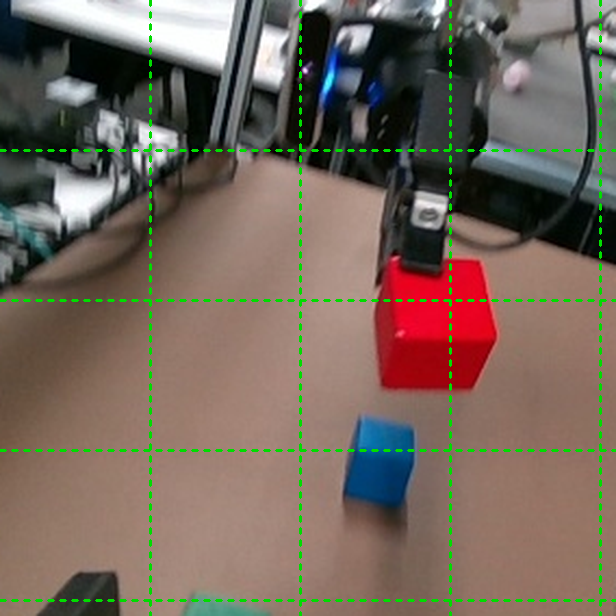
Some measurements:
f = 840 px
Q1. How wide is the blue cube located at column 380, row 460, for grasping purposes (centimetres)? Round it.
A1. 5 cm

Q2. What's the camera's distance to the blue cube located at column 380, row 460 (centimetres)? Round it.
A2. 69 cm

